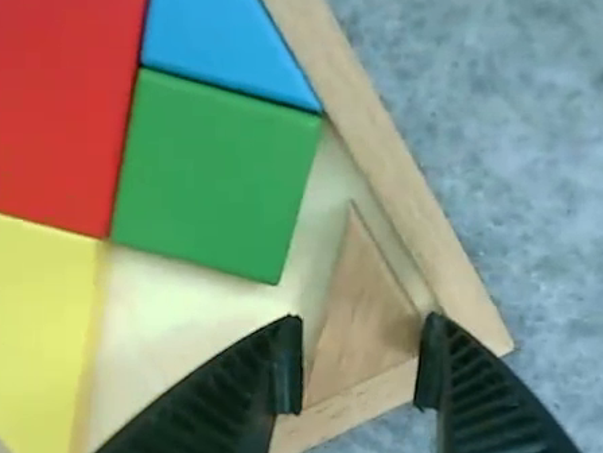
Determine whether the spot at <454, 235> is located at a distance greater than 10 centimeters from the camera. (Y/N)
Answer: Y
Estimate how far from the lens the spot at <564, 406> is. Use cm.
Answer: 13.6 centimeters
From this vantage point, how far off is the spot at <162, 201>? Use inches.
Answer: 4.8 inches
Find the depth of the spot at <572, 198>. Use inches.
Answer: 4.8 inches
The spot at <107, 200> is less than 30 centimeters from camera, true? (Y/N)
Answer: Y
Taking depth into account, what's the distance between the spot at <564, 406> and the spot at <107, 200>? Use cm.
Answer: 10.9 centimeters
